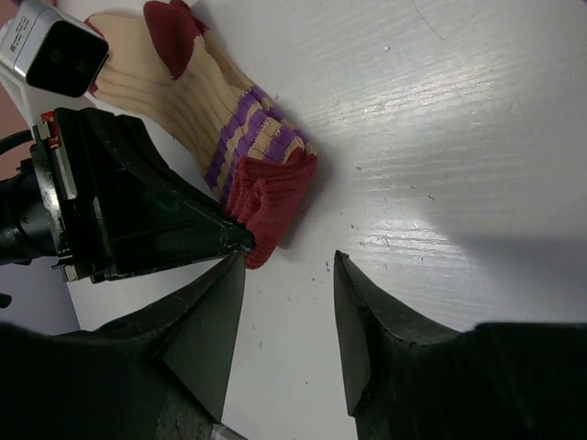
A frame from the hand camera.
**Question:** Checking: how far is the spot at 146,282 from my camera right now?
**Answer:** 41.6cm

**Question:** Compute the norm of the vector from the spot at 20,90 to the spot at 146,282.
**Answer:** 25.3cm

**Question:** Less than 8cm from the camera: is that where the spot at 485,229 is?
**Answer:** No

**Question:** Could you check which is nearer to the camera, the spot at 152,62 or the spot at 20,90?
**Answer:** The spot at 20,90

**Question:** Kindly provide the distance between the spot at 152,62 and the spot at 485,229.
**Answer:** 26.2cm

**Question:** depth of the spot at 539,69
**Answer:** 12.6cm

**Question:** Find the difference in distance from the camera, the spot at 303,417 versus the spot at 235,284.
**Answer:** 14.1cm

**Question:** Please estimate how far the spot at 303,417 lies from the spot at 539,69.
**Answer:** 26.2cm

